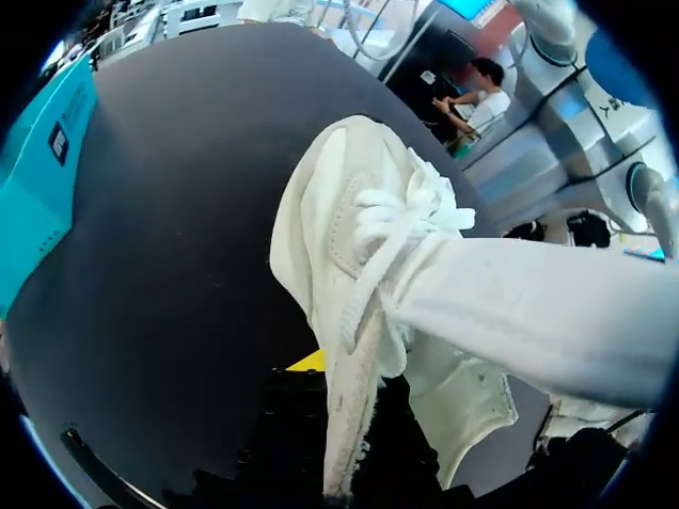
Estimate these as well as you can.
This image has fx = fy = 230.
How far into the scene is the point at (250, 381), counting from the camera, in inches?
=> 6.5in
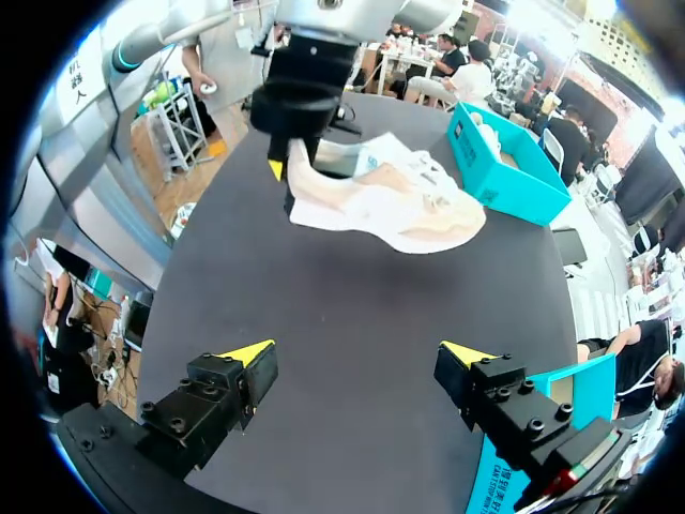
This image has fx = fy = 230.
How far into the scene is the point at (275, 413), counting from the camera, in inches?
=> 10.3in
